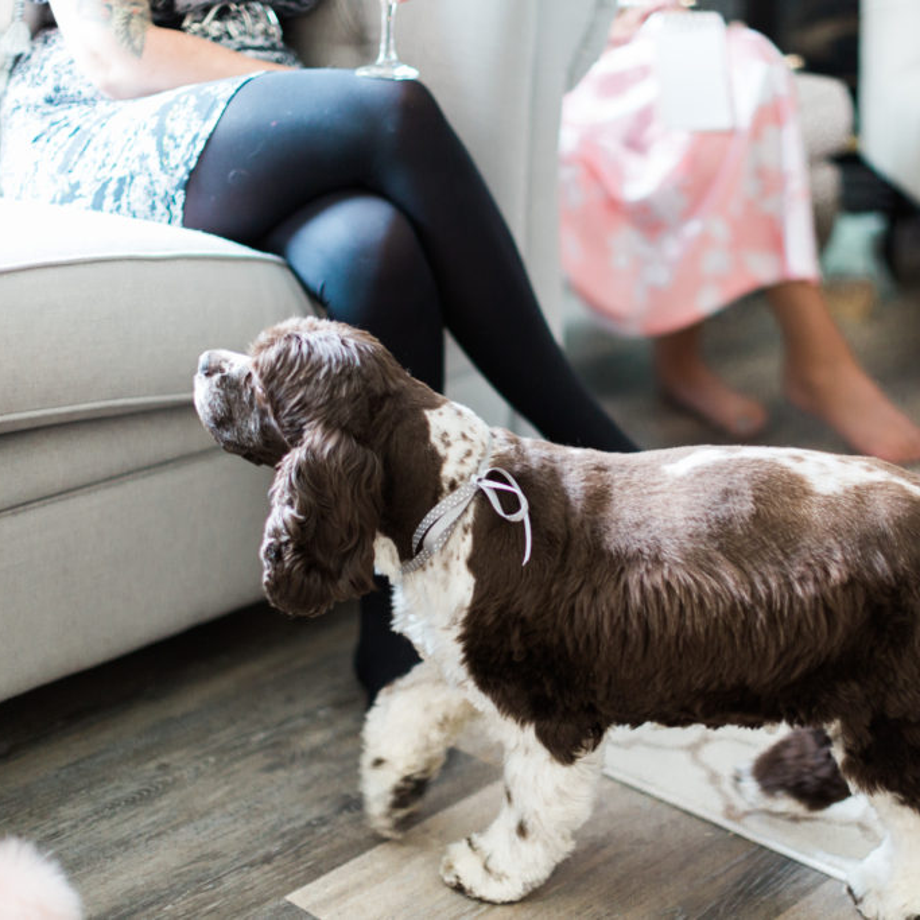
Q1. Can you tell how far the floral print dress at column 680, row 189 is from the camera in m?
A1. Approx. 3.02 meters

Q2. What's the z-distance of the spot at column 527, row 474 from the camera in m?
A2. Approx. 1.95 meters

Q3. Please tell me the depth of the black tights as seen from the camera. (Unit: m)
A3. Approx. 2.19 meters

